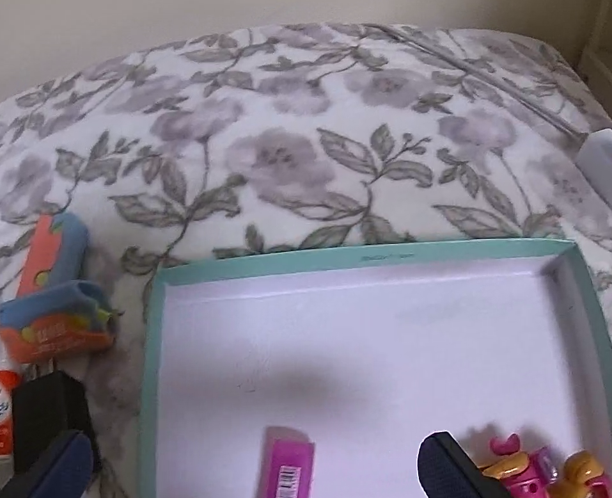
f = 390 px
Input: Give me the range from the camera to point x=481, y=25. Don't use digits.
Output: thirty-nine centimetres
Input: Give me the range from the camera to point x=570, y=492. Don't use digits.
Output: twelve centimetres
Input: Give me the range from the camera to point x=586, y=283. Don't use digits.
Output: eighteen centimetres
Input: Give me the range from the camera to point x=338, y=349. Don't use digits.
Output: nineteen centimetres
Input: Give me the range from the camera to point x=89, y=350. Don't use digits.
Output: nineteen centimetres
